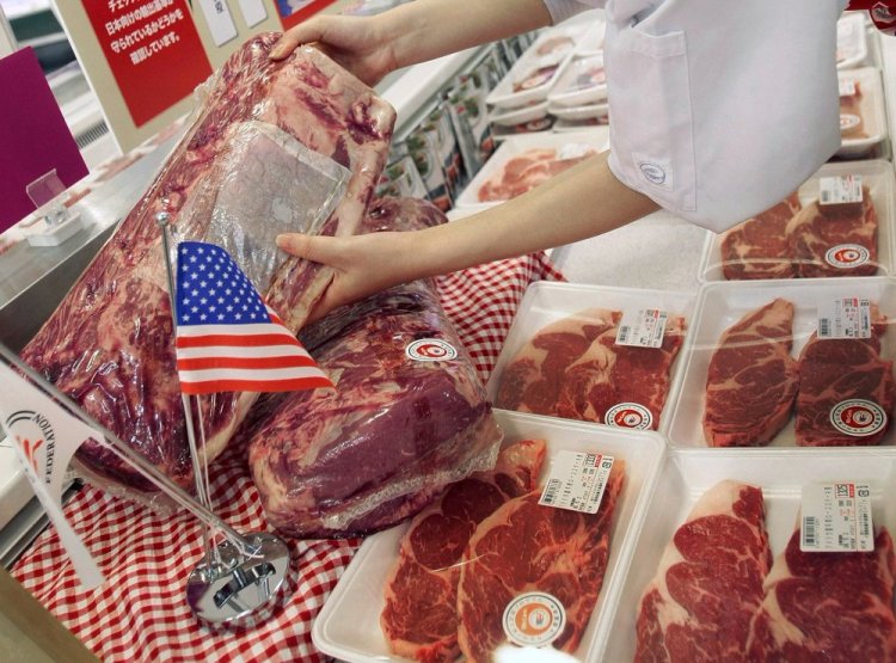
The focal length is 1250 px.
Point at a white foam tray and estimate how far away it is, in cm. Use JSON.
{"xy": [577, 300], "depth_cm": 137.9}
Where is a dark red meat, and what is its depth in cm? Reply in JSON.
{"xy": [752, 379], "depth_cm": 120.3}
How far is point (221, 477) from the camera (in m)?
1.179
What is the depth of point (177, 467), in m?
1.062
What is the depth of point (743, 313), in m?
1.301
